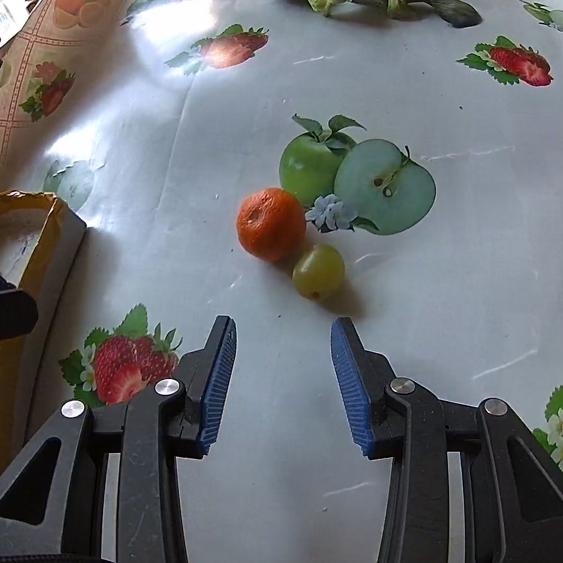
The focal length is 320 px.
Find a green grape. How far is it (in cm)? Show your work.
Pixel: (319, 273)
Edge pixels: (297, 289), (341, 256)
Size in the image = sqrt((341 - 297)**2 + (289 - 256)**2) = 55 px
Physical size ~ 2.5 cm
Distance from the camera = focal length * physical size / size in the image = 320 * 2.5 / 55 = 14.5 cm
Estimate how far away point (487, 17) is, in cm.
21.5
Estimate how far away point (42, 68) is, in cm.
30.1
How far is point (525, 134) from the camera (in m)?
0.16
